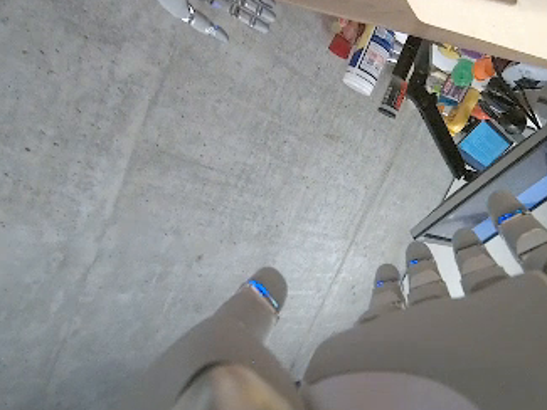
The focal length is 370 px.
[request] What distance is the point at x=69, y=66 from the camera at?
[reply] 974 mm
[request] For my depth test, please say which of the point at x=295, y=7 and the point at x=352, y=293 is the farther object.
[reply] the point at x=352, y=293
[request] Can you measure the point at x=362, y=271 to the point at x=140, y=135?
[reply] 1445 mm
